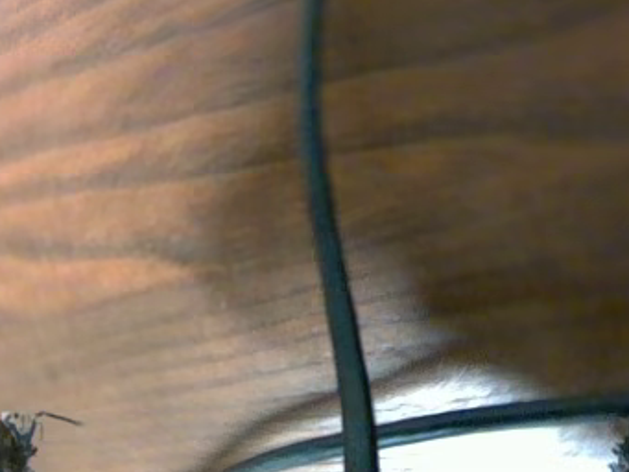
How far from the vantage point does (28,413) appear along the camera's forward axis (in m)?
0.169

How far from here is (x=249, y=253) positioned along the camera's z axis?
137mm

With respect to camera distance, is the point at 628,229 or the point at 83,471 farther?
the point at 83,471

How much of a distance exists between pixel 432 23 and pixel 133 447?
0.125 meters

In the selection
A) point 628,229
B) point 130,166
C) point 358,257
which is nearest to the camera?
point 628,229

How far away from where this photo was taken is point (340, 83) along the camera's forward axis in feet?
0.414

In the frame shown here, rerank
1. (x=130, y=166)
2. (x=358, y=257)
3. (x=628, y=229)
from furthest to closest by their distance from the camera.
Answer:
(x=130, y=166) → (x=358, y=257) → (x=628, y=229)

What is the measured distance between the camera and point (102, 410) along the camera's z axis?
15.8 cm

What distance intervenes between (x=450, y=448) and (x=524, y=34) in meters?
0.082

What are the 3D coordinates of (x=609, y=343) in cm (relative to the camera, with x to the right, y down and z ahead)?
(5.4, 2.0, 10.9)

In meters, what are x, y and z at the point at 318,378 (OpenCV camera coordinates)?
(0.001, 0.032, 0.132)

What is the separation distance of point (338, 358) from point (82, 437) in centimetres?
8.2

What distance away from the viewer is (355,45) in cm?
12.5

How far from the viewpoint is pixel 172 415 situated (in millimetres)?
149

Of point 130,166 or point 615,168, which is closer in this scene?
point 615,168

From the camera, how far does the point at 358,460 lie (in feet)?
0.424

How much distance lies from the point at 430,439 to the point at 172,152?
0.088 metres

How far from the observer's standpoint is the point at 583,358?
4.35 inches

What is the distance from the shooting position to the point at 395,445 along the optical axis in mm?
126

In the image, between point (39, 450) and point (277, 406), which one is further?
point (39, 450)

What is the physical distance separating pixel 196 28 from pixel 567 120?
83 millimetres

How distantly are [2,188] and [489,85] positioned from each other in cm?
13.2

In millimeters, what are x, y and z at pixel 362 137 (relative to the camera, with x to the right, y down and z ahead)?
(10, -20, 125)
